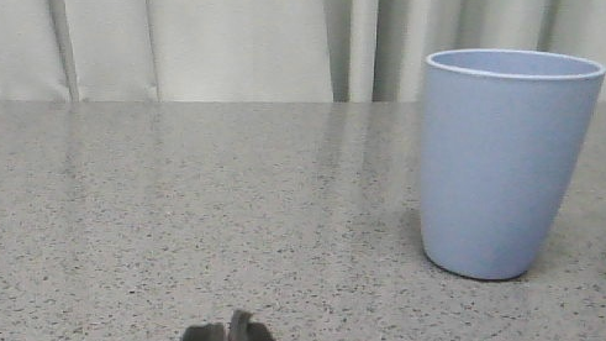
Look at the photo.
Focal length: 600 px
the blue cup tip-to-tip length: 0.120 m
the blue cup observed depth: 0.272 m
